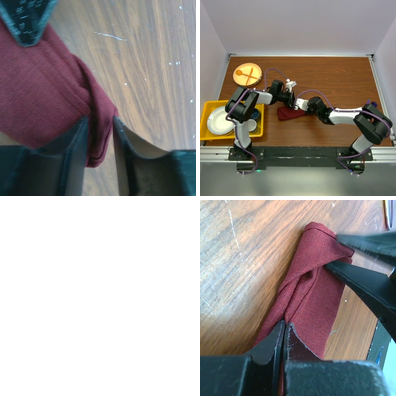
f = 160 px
- what depth is the napkin at column 312, row 294 at
Measure in mm.
- 170 millimeters.
- what depth is the surface at column 367, row 236 at
Measure in mm.
- 157 millimeters.
- what depth is the surface at column 304, row 291 at
Measure in mm.
- 157 millimeters.
- what depth is the surface at column 365, row 310 at
Measure in mm.
- 325 millimeters.
